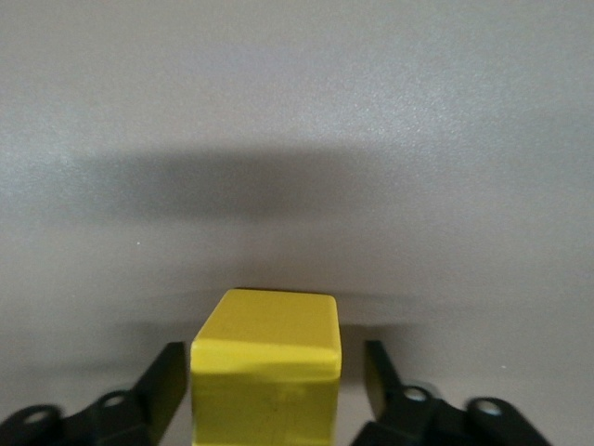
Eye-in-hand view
| d_depth(point x=59, y=38, the block at x=268, y=372) | 2.6 cm |
| point x=371, y=334 z distance from camera | 17.0 cm |
| point x=471, y=92 camera distance | 14.8 cm |
| camera range to point x=469, y=117 | 15.0 cm |
| point x=102, y=59 depth from viewpoint | 15.3 cm |
